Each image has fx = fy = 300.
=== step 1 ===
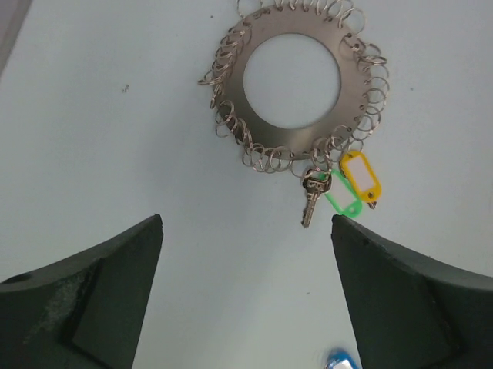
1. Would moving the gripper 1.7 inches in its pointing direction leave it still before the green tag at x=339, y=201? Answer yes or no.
yes
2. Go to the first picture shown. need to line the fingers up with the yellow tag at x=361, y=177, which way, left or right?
right
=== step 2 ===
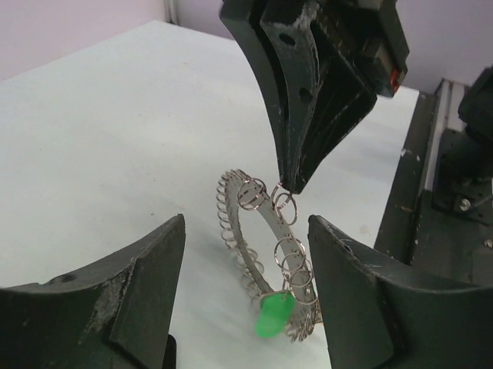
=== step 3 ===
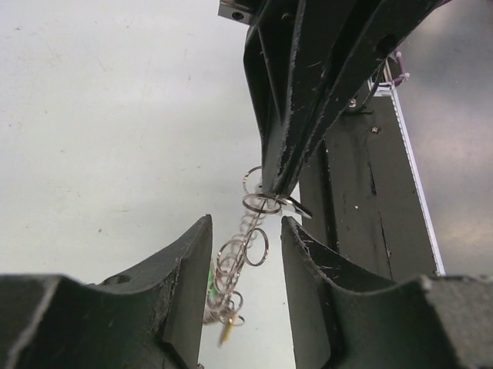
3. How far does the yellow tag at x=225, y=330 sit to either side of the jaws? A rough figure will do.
left by 1 inch
